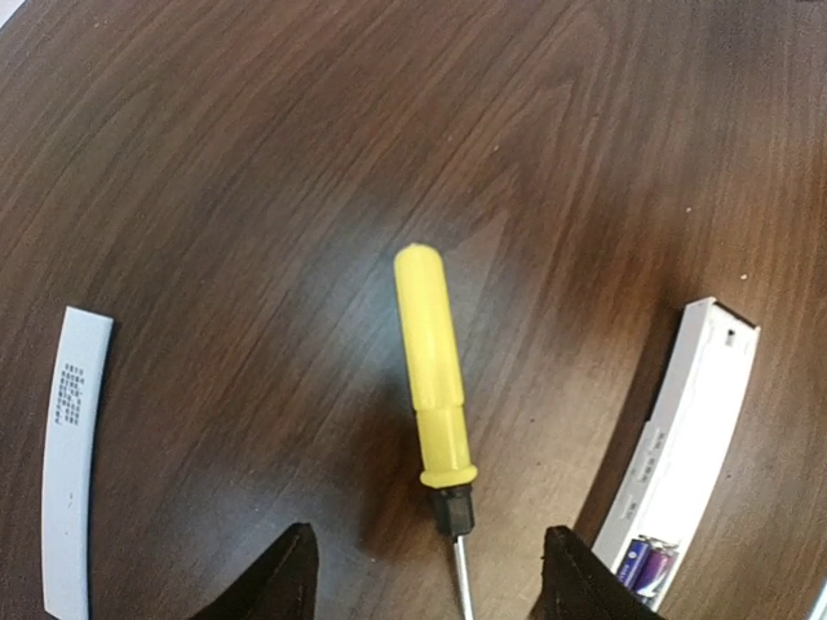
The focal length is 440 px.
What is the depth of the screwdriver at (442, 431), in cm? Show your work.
True size: about 1.6 cm
Edge pixels: (418, 435), (466, 429)
Size in pixels = sqrt((466 - 418)^2 + (435 - 429)^2) = 48 px
Distance = focal length * true size / size in pixels = 440 * 1.6 / 48 = 14.7 cm
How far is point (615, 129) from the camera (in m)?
0.176
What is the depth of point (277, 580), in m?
0.068
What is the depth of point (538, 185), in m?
0.169
